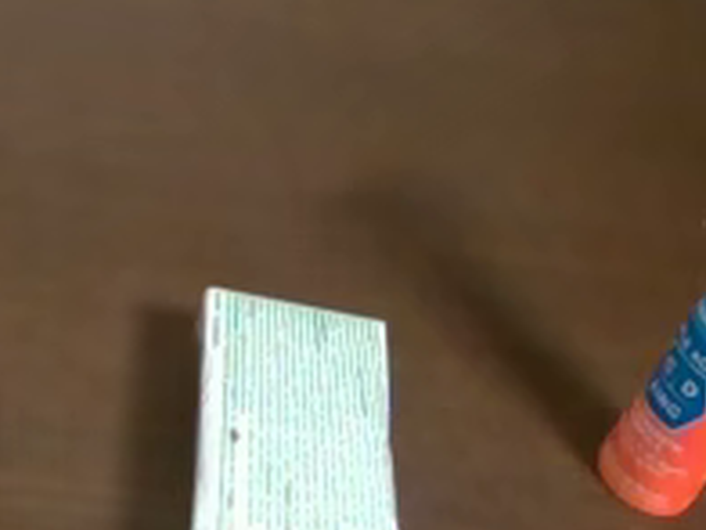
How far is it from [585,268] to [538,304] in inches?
1.29

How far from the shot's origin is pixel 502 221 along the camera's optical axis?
0.438 meters

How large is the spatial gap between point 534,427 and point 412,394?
0.122 feet

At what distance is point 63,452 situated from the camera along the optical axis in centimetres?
29.7

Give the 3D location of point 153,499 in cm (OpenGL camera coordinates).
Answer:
(-5.1, -5.8, -29.6)

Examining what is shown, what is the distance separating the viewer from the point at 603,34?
0.581 metres

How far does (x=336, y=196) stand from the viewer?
417mm

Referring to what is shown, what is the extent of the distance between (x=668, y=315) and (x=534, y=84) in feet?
0.451

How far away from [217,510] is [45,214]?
0.445 ft

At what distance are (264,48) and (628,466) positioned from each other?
0.223m

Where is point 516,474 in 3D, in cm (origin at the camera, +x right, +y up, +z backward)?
(4.3, -5.7, -34.6)

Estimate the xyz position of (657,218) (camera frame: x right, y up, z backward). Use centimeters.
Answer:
(11.3, 2.0, -47.0)

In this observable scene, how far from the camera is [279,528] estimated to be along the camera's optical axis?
0.264m

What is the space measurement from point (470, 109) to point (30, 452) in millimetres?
259

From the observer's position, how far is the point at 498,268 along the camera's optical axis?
41.4 centimetres

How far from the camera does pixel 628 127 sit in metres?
0.519

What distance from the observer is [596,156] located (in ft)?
1.613

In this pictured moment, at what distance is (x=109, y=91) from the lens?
41.9cm
